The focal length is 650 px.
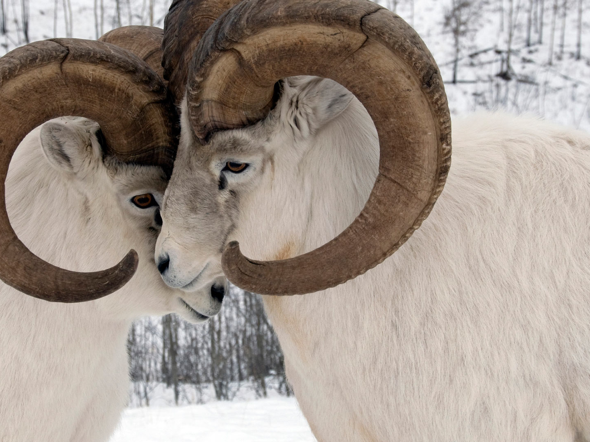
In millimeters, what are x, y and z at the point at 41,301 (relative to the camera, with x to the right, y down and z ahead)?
(-1543, 489, 3905)

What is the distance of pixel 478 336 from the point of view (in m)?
3.29

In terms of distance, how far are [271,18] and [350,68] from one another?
42cm

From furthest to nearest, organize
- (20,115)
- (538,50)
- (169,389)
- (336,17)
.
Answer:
(538,50) > (169,389) > (20,115) > (336,17)

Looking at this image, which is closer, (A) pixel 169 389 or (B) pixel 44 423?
(B) pixel 44 423

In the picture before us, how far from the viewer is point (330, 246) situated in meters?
3.05

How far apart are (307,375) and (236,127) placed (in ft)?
4.88

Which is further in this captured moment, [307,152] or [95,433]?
[95,433]

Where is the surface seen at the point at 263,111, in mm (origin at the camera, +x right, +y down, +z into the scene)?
(-167, -583, 3436)

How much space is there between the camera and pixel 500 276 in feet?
11.0

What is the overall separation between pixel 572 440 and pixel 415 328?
93 centimetres

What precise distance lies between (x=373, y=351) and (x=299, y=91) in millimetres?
1426

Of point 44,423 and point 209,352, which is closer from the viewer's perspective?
point 44,423

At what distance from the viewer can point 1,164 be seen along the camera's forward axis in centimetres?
338

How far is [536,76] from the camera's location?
24388mm

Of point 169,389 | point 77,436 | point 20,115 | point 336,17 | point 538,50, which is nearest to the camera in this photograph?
point 336,17

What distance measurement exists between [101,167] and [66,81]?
63 centimetres

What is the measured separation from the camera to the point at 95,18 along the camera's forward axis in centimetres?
2783

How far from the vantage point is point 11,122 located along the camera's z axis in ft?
11.1

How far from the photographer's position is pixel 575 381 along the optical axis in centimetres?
321

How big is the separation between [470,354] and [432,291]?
36 centimetres

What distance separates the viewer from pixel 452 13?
94.9 ft

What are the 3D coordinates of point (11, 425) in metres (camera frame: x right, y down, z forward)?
(-1.68, 1.21, 3.79)
